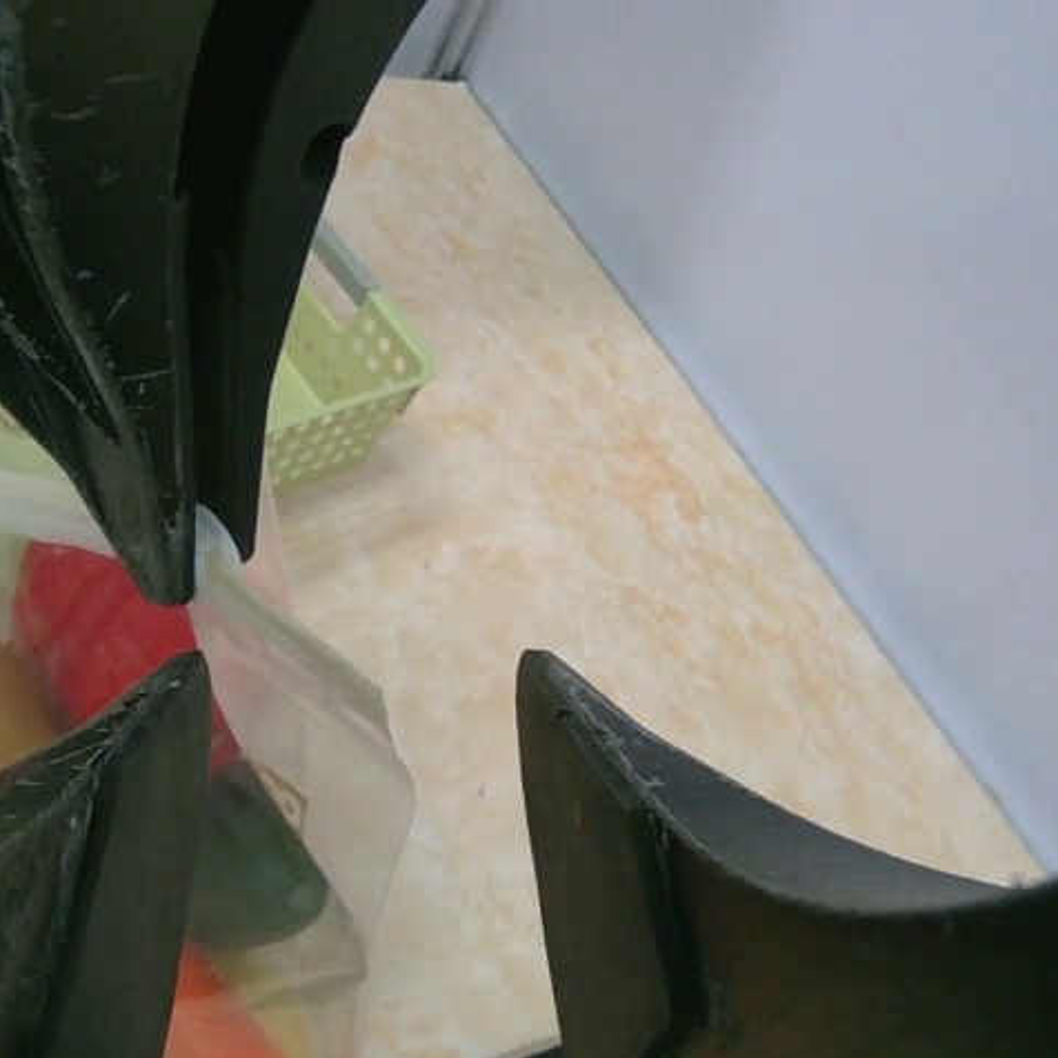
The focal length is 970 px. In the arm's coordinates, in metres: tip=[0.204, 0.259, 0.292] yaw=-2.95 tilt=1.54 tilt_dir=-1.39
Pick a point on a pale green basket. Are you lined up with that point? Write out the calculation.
Pale green basket: at (358, 365)
Spot straight below the gripper: (79, 1032)
Error right in the image ≈ 0.080 m
Error up in the image ≈ 0.336 m
Image right, in the arm's axes = (cos(yaw), sin(yaw)) = (cos(-2.95), sin(-2.95)) = (-0.982, -0.190)
Image up, in the arm's axes = (-sin(yaw), cos(yaw)) = (0.190, -0.982)
Move = error right * image right + error up * image up = 0.080 * (-0.982, -0.190) + 0.336 * (0.190, -0.982) = (-0.015, -0.345) m
Target = tip + move = (0.204, 0.259) + (-0.015, -0.345) = (0.189, -0.086) m
Length of the move = sqrt((-0.015)^2 + (-0.345)^2) = 0.345 m
Lined up (within 0.02 m)? 0.345 >= 0.02, so no
